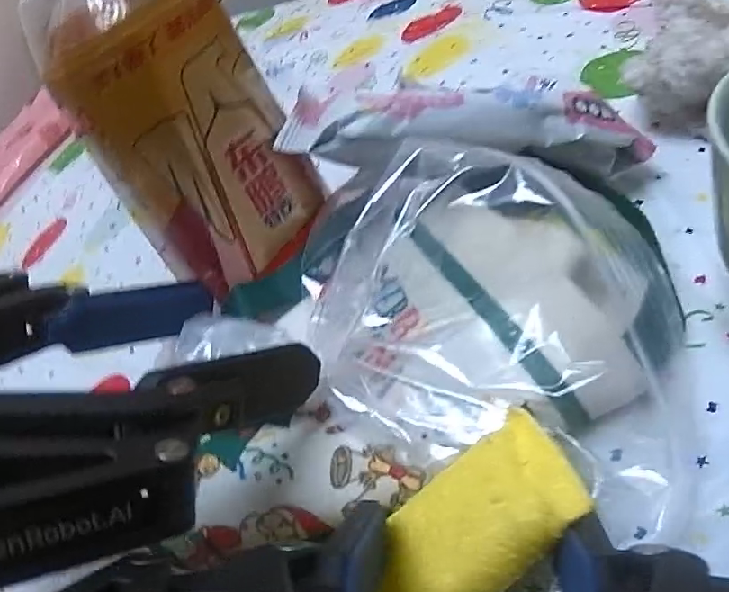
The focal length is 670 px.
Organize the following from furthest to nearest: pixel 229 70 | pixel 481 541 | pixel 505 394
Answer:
pixel 229 70 > pixel 505 394 > pixel 481 541

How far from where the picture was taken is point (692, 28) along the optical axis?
0.304 meters

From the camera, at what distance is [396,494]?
176mm

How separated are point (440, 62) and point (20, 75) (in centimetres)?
73.1

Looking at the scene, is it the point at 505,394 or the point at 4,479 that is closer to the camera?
the point at 4,479

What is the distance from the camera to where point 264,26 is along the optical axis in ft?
1.934

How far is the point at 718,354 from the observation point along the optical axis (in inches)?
6.94

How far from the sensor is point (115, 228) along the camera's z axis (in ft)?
1.351

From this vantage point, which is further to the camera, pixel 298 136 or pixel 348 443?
pixel 298 136

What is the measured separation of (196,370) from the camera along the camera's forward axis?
0.154 metres

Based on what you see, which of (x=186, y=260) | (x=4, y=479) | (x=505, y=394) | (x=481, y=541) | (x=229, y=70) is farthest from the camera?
(x=186, y=260)

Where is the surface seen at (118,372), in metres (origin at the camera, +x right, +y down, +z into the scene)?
(-0.116, 0.033, 0.298)

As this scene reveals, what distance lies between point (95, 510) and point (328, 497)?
8.2 centimetres

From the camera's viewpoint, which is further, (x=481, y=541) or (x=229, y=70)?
(x=229, y=70)

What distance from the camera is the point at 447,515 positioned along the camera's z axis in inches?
5.70

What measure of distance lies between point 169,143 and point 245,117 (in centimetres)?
2.7

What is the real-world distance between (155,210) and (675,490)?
180 millimetres

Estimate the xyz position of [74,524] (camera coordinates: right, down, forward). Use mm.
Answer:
(-53, 39, 107)

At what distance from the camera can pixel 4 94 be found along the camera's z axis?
818 millimetres

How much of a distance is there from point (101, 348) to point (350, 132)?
0.104 meters

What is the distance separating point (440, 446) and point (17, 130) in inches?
28.53

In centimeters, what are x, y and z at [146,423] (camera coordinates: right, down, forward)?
(-4.6, 2.5, 13.3)

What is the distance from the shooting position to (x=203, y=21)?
0.197 metres
